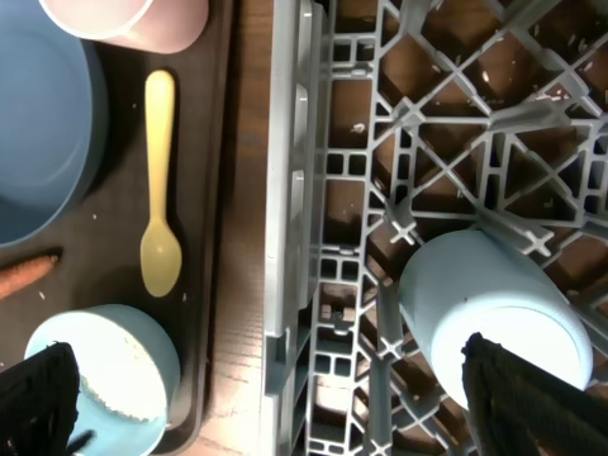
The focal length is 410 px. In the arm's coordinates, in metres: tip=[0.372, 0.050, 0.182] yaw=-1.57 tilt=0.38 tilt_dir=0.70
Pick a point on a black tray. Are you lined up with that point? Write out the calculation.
Black tray: pixel (95, 278)
Going straight down, the gripper lands at: (331, 242)
Offset right in the image: about -0.188 m
Offset up in the image: about -0.040 m
Image right, in the arm's axes = (cos(yaw), sin(yaw)) = (cos(-1.57), sin(-1.57)) = (0.001, -1.000)
Image up, in the arm's axes = (-sin(yaw), cos(yaw)) = (1.000, 0.001)
Move = offset right * image right + offset up * image up = -0.188 * (0.001, -1.000) + (-0.040) * (1.000, 0.001) = (-0.040, 0.188) m
New position = tip + move = (0.372, 0.050) + (-0.040, 0.188) = (0.332, 0.238) m
Distance to move = sqrt((-0.040)^2 + 0.188^2) = 0.192 m
Lined up (within 0.02 m)? 0.192 >= 0.02, so no
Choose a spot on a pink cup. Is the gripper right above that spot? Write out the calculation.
Pink cup: pixel (157, 25)
Going straight down, the gripper lands at: (331, 242)
Offset right in the image: about -0.091 m
Offset up in the image: about 0.124 m
Image right, in the arm's axes = (cos(yaw), sin(yaw)) = (cos(-1.57), sin(-1.57)) = (0.001, -1.000)
Image up, in the arm's axes = (-sin(yaw), cos(yaw)) = (1.000, 0.001)
Move = offset right * image right + offset up * image up = -0.091 * (0.001, -1.000) + 0.124 * (1.000, 0.001) = (0.124, 0.091) m
New position = tip + move = (0.372, 0.050) + (0.124, 0.091) = (0.496, 0.141) m
Distance to move = sqrt(0.124^2 + 0.091^2) = 0.154 m
Lined up (within 0.02 m)? 0.154 >= 0.02, so no
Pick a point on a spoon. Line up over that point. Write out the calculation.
Spoon: pixel (160, 251)
Going straight down, the gripper lands at: (331, 242)
Offset right in the image: about -0.125 m
Offset up in the image: about -0.013 m
Image right, in the arm's axes = (cos(yaw), sin(yaw)) = (cos(-1.57), sin(-1.57)) = (0.001, -1.000)
Image up, in the arm's axes = (-sin(yaw), cos(yaw)) = (1.000, 0.001)
Move = offset right * image right + offset up * image up = -0.125 * (0.001, -1.000) + (-0.013) * (1.000, 0.001) = (-0.013, 0.125) m
New position = tip + move = (0.372, 0.050) + (-0.013, 0.125) = (0.359, 0.175) m
Distance to move = sqrt((-0.013)^2 + 0.125^2) = 0.126 m
Already lined up (within 0.02 m)? 0.126 >= 0.02, so no
